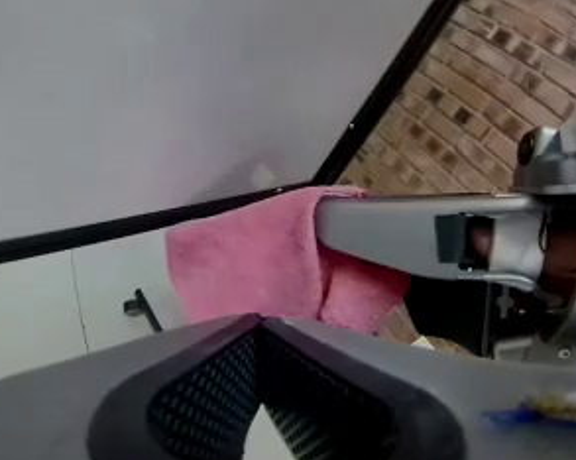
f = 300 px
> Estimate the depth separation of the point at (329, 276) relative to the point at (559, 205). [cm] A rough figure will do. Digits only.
6
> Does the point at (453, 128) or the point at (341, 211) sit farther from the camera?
point at (453, 128)
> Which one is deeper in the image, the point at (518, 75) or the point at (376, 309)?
point at (518, 75)
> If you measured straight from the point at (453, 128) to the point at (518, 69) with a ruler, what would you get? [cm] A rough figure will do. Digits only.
24
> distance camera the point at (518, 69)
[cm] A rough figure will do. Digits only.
60
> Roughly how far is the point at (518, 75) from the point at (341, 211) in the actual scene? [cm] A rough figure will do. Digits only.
84
